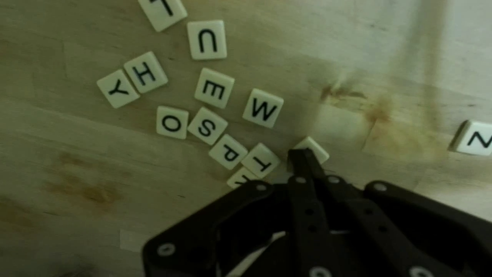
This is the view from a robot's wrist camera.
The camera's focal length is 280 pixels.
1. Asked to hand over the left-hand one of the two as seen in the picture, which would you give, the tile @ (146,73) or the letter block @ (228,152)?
the tile
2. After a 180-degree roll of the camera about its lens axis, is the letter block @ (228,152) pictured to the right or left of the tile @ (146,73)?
left
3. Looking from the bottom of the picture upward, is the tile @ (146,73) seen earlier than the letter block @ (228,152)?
no
